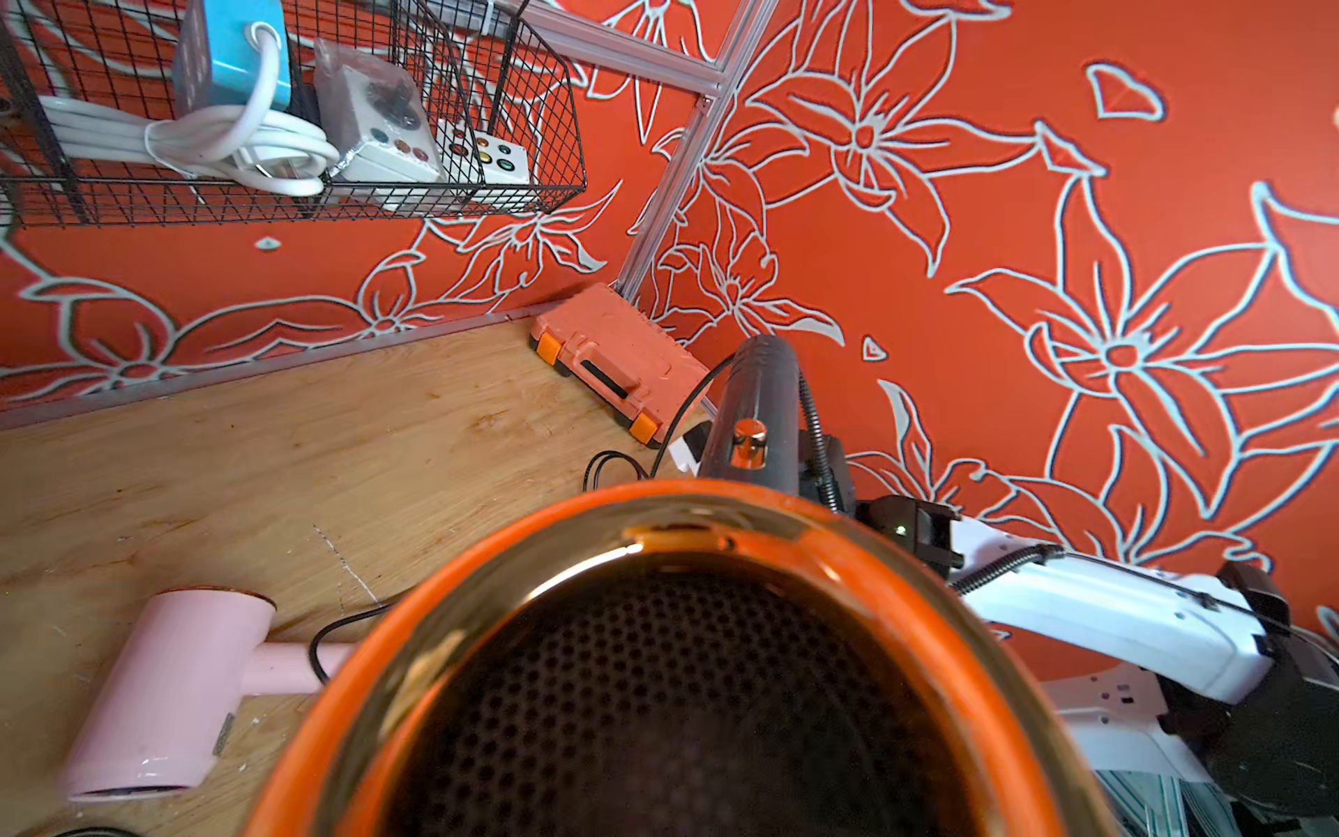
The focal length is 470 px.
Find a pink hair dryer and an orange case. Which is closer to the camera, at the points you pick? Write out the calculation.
Pink hair dryer: at (197, 658), depth ~ 32.5 cm
Orange case: at (593, 335), depth ~ 74.6 cm
Comparison: 32.5 < 74.6
Closer: pink hair dryer
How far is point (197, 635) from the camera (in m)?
0.33
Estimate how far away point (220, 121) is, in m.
0.24
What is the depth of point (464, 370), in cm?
66.0
